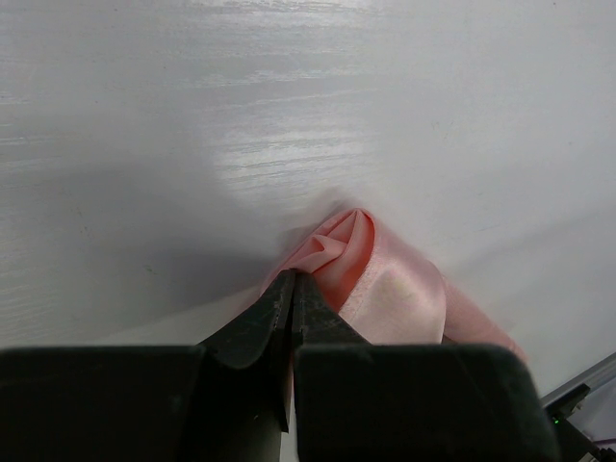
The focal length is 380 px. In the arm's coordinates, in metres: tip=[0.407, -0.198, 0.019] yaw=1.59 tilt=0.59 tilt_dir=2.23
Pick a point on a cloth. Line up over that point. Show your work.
Cloth: at (381, 286)
Where the gripper would land: (290, 271)
Gap right in the image ≈ 0.030 m
Gap up in the image ≈ -0.005 m
Image right, in the arm's axes = (cos(yaw), sin(yaw)) = (cos(1.59), sin(1.59)) = (-0.019, 1.000)
Image up, in the arm's axes = (-sin(yaw), cos(yaw)) = (-1.000, -0.019)
Move = gap right × image right + gap up × image up = 0.030 × (-0.019, 1.000) + (-0.005) × (-1.000, -0.019) = (0.004, 0.030) m
New position = tip + move = (0.407, -0.198) + (0.004, 0.030) = (0.411, -0.168) m
Length of the move = √(0.004² + 0.030²) = 0.030 m
Lined up already (within 0.02 m)? 0.030 ≥ 0.02, so no
